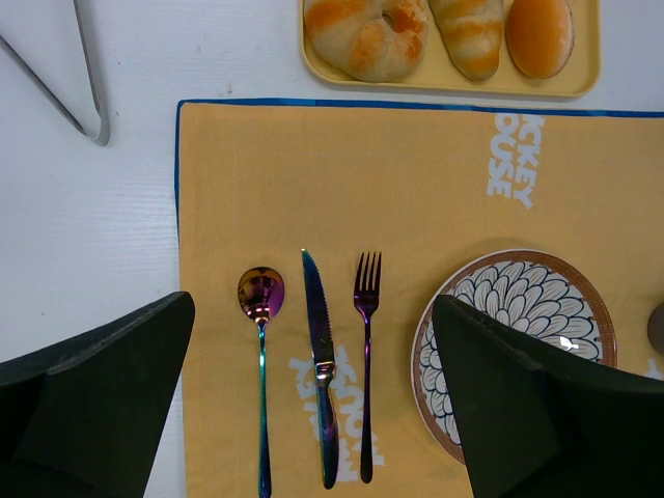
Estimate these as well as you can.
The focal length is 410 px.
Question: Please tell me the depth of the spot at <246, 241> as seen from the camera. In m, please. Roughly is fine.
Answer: 0.35

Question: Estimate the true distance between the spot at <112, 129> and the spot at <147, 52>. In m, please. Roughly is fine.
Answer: 0.07

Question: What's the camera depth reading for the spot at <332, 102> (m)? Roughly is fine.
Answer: 0.37

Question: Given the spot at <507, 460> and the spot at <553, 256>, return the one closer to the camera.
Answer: spot at <507, 460>

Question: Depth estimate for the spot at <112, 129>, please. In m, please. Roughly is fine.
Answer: 0.34

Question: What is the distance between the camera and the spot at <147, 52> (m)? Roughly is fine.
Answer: 0.34

